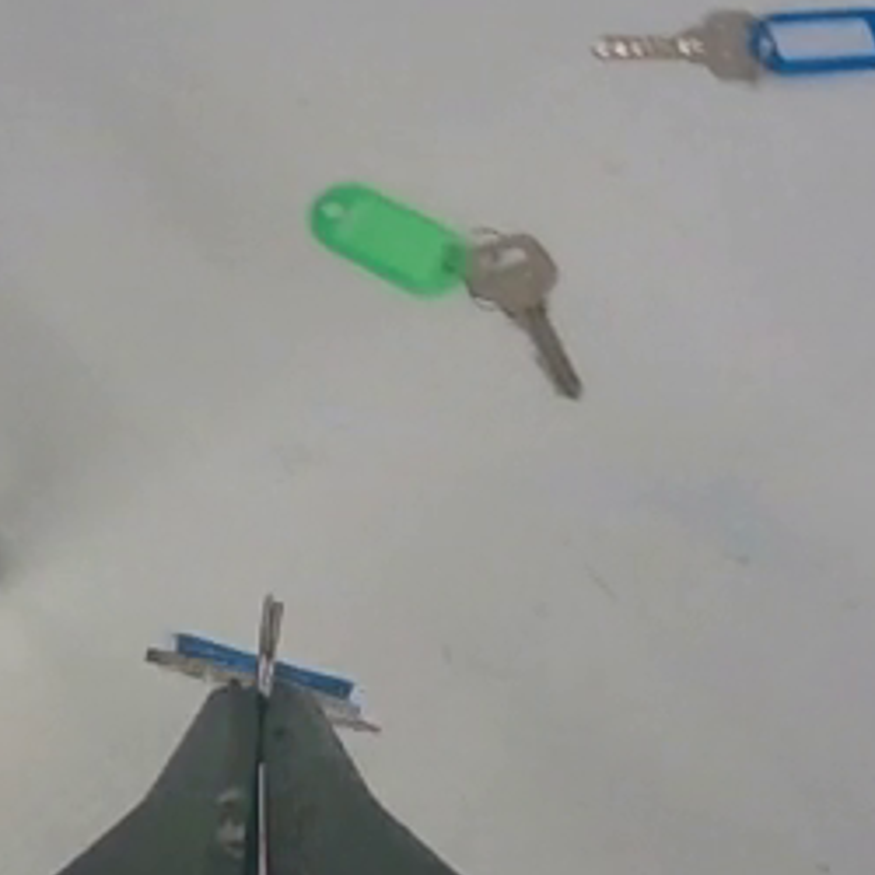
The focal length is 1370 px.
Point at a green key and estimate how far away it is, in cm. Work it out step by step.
Position in the image: (365, 229)
Edges: (319, 201), (463, 279)
Size in pixels = √((463 - 319)² + (279 - 201)²) = 164 px
True size ≈ 4.8 cm
Distance = focal length × true size / size in pixels = 1370 × 4.8 / 164 = 40.1 cm
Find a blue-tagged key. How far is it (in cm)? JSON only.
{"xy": [803, 40], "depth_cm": 40.0}
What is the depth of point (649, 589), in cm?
34.0
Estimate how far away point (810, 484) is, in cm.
34.9
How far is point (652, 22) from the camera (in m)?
0.409
